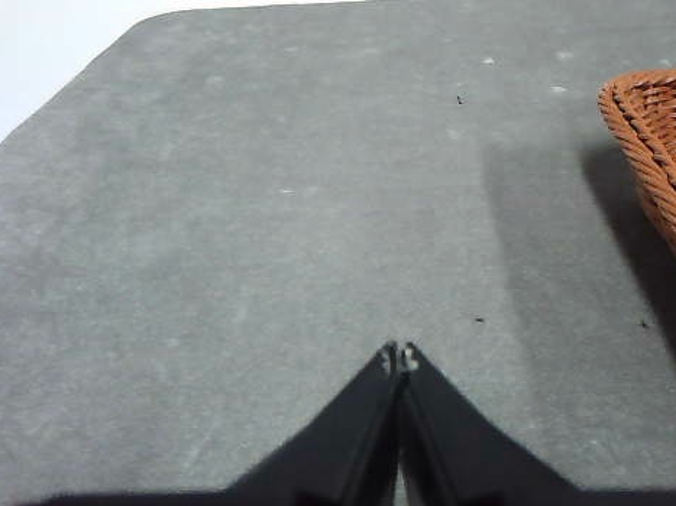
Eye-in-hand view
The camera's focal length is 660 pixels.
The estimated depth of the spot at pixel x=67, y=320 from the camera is 33 cm.
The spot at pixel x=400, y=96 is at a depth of 51 cm.
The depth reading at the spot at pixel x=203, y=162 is 45 cm.
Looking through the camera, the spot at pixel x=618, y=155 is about 40 cm away.
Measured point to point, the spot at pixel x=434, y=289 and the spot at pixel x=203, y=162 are 21 cm apart.
